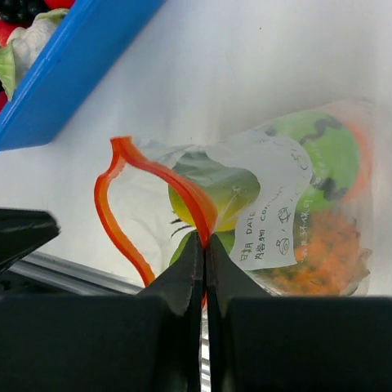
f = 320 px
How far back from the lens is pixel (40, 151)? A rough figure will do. Somewhere near 52 centimetres.
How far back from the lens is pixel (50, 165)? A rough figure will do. Somewhere near 51 centimetres.
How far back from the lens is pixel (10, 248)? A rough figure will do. Somewhere near 18 centimetres.
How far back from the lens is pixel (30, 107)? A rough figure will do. Somewhere near 38 centimetres.
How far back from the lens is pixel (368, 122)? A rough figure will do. Somewhere near 33 centimetres.
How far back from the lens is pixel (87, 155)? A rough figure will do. Somewhere near 48 centimetres.
